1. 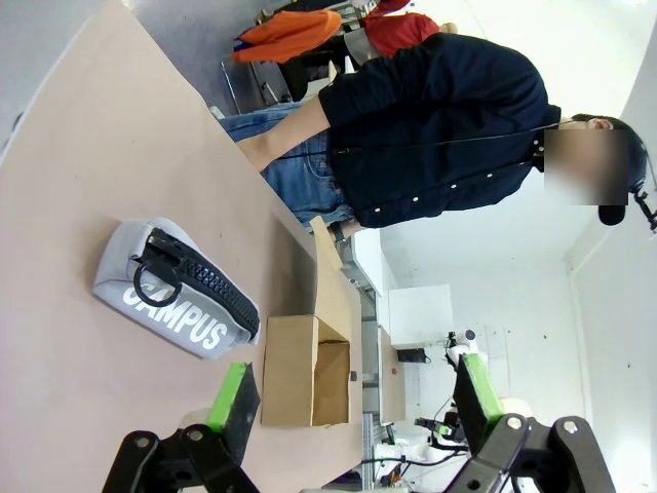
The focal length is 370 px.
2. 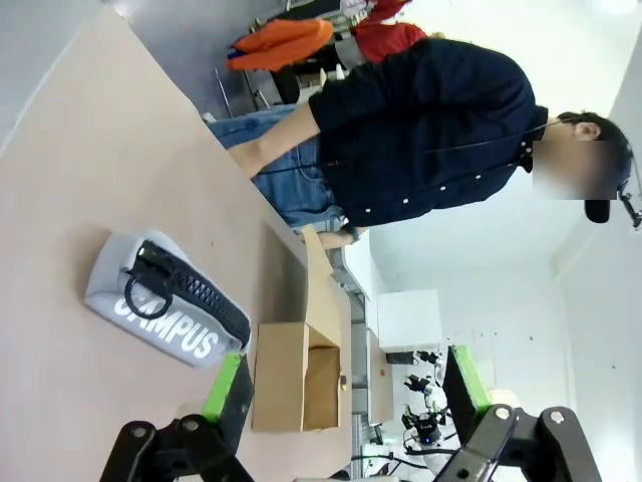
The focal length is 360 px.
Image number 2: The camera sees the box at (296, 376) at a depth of 56 cm.
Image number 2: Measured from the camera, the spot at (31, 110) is 23 cm away.
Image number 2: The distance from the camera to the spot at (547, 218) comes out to 261 cm.
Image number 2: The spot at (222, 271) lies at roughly 52 cm from the camera.
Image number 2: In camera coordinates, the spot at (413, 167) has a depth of 76 cm.
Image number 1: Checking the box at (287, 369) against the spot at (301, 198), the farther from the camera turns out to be the spot at (301, 198).
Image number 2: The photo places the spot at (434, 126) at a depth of 71 cm.
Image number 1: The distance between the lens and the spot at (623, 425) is 200 cm.
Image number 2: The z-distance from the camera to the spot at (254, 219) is 64 cm.
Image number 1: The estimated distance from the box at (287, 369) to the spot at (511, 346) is 318 cm.
